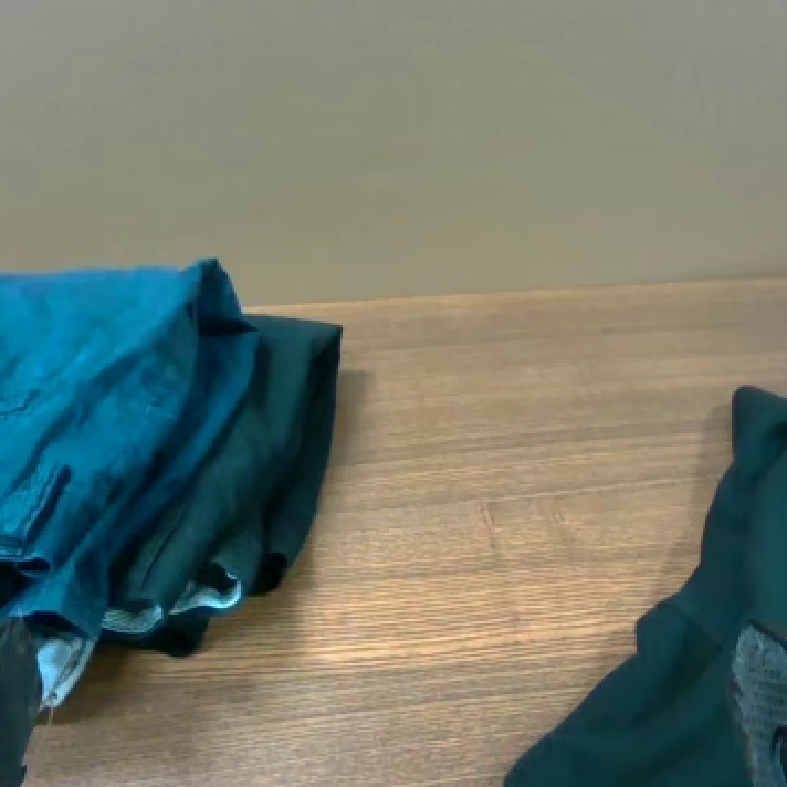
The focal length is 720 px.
If you want to line up with the dark fabric at pixel column 215, row 555, is it a left or a right move?
Answer:
left
From the camera, how far is the dark fabric at pixel column 215, row 555, in mm? A rough figure will do.
Answer:
282
